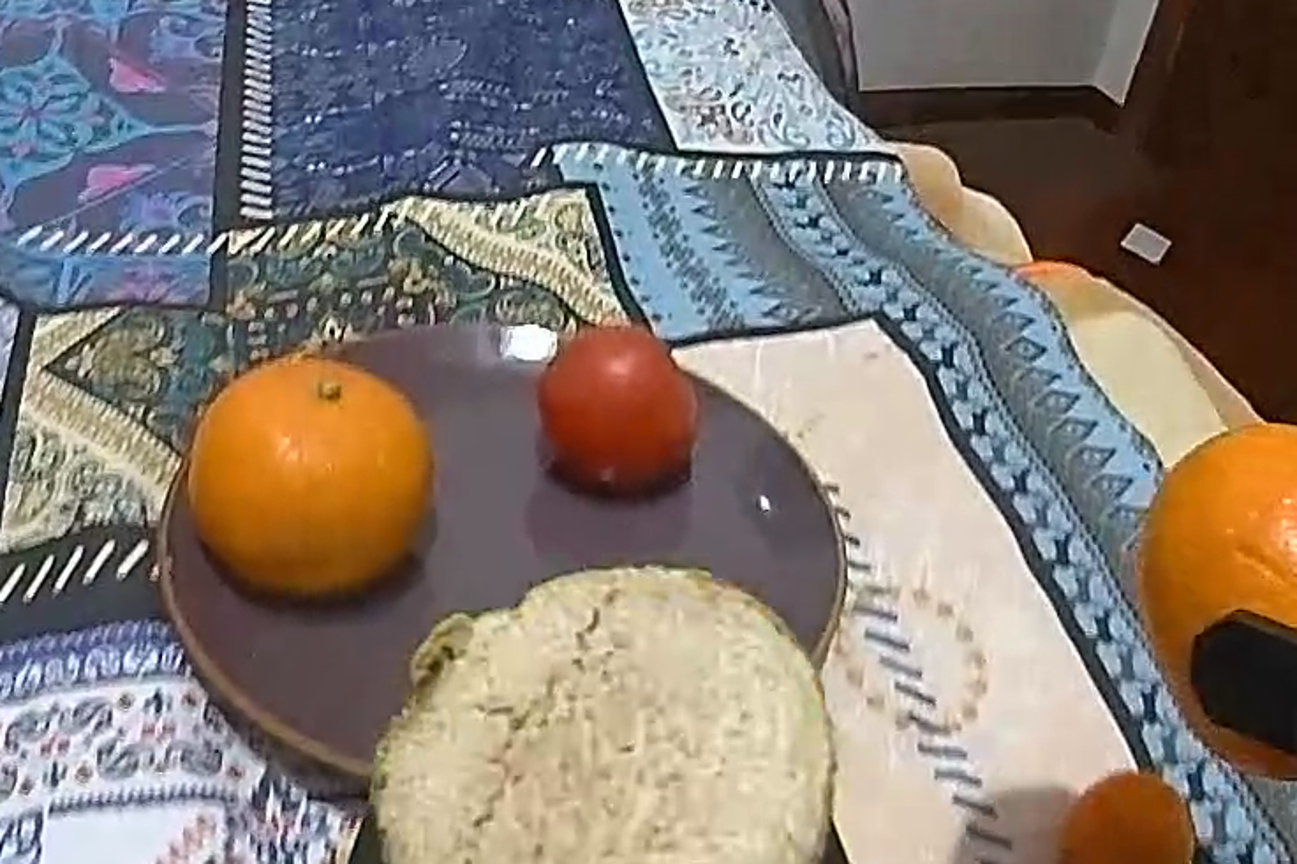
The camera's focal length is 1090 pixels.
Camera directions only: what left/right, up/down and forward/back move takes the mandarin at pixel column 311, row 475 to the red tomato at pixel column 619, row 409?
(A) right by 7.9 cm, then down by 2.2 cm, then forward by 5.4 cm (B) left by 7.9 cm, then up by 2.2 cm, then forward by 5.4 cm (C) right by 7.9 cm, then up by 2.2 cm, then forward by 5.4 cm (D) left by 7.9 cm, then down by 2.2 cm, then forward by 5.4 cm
C

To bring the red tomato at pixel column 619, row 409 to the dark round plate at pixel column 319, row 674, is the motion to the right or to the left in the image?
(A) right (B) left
B

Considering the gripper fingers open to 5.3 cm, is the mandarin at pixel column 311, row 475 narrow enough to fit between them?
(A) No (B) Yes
A

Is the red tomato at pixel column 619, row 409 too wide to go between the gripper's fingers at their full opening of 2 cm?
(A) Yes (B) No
A

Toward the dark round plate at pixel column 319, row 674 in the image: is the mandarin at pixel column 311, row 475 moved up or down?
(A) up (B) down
B

